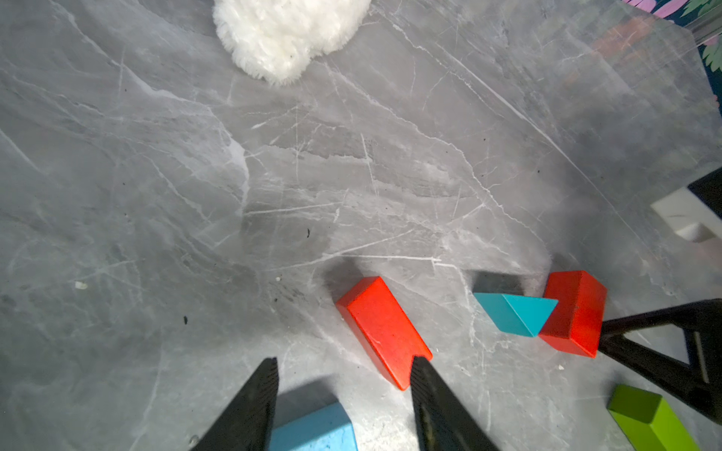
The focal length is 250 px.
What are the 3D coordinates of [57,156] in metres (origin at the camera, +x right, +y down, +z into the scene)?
(-0.177, -0.039, 0.151)

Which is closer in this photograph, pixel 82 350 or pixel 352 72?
pixel 82 350

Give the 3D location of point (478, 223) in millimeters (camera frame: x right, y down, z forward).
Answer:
(113, -2, 228)

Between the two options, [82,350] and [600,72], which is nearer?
[82,350]

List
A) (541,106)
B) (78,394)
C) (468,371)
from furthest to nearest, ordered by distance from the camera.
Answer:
(541,106) > (468,371) > (78,394)

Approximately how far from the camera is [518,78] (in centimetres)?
28.6

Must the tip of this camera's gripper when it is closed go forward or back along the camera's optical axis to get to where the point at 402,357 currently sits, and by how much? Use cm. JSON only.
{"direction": "forward", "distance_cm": 5.8}

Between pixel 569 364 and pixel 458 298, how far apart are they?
12.4 centimetres

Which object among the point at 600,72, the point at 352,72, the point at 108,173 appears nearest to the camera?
the point at 108,173

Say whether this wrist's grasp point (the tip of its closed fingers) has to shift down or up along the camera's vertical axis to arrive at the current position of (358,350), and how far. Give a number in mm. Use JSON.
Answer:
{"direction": "down", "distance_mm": 31}

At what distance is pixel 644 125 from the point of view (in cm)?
34.3

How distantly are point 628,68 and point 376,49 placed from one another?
0.400m

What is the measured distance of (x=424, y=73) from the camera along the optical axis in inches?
9.71

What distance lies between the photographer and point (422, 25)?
26.0 centimetres

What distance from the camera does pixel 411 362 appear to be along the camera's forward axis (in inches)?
6.08

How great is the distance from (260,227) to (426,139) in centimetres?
16.1

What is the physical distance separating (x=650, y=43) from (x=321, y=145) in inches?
22.74

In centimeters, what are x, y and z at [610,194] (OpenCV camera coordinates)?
(29.6, -3.4, 29.0)

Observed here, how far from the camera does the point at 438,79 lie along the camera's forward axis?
0.250 meters

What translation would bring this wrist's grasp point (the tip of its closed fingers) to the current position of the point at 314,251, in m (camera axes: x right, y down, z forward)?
(-0.028, -0.033, 0.087)

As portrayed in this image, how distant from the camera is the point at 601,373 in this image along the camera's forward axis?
0.233 m

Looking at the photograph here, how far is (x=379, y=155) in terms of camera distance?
214mm

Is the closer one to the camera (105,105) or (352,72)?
(105,105)

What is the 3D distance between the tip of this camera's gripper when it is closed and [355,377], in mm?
91

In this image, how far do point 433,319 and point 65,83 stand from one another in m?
0.290

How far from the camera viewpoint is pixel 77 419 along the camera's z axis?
130 millimetres

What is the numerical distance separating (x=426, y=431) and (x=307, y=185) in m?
0.153
